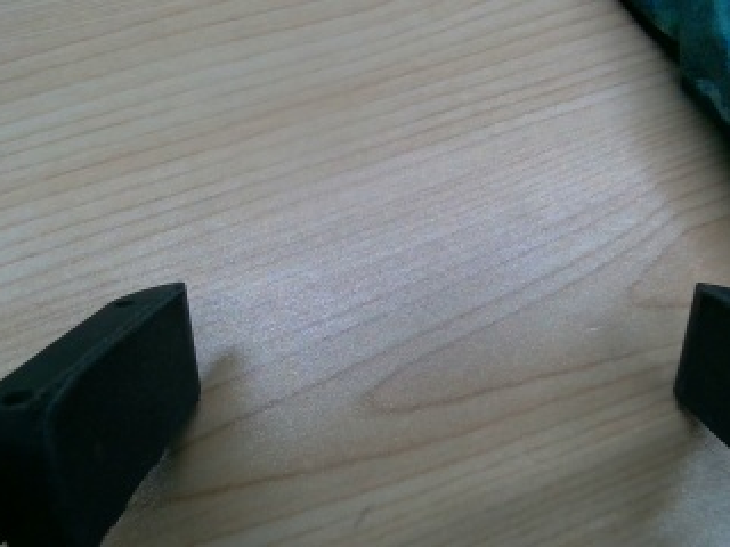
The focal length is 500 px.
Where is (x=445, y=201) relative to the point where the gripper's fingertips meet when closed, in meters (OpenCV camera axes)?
(0.004, -0.024, 0.002)

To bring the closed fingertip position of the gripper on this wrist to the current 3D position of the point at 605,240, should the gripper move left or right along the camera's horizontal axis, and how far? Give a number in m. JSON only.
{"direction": "right", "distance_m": 0.039}

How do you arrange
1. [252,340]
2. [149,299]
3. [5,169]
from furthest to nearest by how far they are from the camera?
1. [5,169]
2. [252,340]
3. [149,299]

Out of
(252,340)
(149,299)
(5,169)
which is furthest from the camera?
(5,169)

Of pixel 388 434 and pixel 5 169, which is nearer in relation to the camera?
pixel 388 434

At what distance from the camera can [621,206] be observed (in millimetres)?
112

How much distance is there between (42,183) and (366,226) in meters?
0.079

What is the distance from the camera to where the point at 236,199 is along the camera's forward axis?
0.117 meters

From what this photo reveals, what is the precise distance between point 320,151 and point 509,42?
65mm

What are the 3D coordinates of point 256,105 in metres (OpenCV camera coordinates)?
(-0.028, -0.044, 0.130)

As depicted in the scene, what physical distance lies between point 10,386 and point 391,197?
3.17 inches

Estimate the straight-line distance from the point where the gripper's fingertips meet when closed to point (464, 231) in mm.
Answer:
19

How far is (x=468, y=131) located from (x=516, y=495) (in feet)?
0.277

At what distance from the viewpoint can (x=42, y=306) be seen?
107 mm

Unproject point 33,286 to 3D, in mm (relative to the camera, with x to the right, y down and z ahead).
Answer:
(-72, 3, 109)

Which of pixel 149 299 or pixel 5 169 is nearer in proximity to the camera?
pixel 149 299

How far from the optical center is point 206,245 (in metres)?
0.112

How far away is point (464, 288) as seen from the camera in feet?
0.344

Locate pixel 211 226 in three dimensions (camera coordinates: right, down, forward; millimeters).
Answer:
(-35, -11, 114)

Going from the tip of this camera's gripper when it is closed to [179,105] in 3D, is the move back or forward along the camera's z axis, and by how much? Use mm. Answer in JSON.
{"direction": "forward", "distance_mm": 18}

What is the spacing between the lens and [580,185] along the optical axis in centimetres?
11.6

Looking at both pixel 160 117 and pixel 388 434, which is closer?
pixel 388 434

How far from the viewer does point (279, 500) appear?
3.47 inches

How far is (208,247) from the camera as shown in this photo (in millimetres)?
112

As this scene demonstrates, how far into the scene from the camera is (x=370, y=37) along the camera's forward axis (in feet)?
0.462

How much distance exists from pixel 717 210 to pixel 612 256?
0.030m
